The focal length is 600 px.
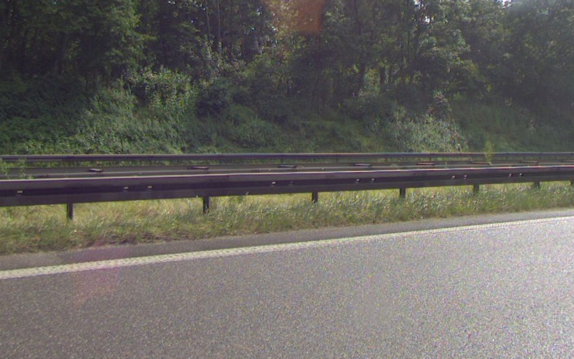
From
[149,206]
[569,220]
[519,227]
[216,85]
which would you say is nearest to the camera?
[149,206]

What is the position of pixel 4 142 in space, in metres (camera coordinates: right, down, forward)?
(-13.89, -1.68, 28.43)

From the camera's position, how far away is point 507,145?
52.1m

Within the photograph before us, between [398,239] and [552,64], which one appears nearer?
[398,239]

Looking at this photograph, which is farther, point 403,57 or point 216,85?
point 403,57

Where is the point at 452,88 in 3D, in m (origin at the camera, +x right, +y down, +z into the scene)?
(17.10, -9.23, 64.44)

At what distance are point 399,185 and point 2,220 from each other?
668 cm

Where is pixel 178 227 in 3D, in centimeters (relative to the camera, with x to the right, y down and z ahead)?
(-138, 59, 762)

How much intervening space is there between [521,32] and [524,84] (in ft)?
15.5

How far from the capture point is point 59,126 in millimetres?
30990

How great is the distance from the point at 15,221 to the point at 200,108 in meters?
32.0

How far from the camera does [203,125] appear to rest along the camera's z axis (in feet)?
118

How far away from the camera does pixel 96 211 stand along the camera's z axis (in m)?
8.03

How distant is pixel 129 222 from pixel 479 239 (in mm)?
4555

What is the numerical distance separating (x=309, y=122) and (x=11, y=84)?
763 inches

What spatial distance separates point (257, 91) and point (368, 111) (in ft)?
32.0

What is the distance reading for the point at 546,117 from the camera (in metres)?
60.5

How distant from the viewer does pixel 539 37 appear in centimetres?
5933

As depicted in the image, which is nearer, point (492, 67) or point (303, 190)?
point (303, 190)

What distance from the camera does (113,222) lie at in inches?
293

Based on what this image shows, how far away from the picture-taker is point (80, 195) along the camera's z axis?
24.0ft

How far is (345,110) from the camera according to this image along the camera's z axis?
150 feet

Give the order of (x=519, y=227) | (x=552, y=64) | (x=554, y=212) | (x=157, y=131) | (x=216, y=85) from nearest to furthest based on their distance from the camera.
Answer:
(x=519, y=227)
(x=554, y=212)
(x=157, y=131)
(x=216, y=85)
(x=552, y=64)
